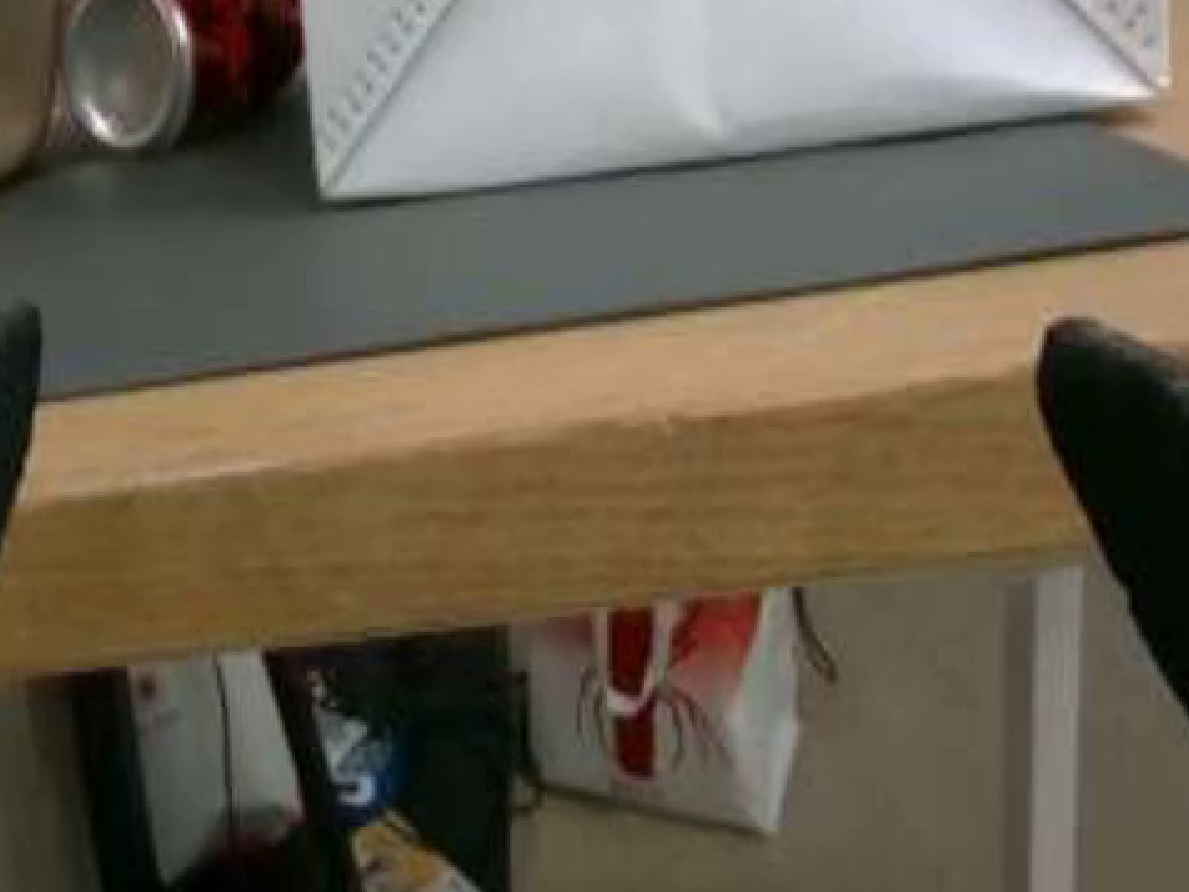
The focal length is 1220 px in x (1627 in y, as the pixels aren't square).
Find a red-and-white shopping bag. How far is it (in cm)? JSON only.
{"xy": [655, 703], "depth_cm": 133.1}
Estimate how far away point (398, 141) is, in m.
0.297
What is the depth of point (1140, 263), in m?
0.179
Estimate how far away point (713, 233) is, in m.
0.228
